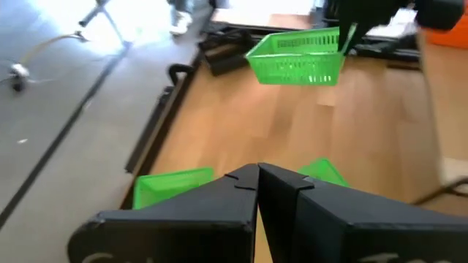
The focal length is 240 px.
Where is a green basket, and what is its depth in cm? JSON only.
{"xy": [156, 187], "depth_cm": 51.1}
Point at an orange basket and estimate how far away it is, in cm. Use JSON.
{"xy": [452, 39], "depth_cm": 43.3}
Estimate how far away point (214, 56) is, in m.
0.72
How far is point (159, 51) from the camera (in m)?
2.36
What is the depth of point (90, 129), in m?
1.95
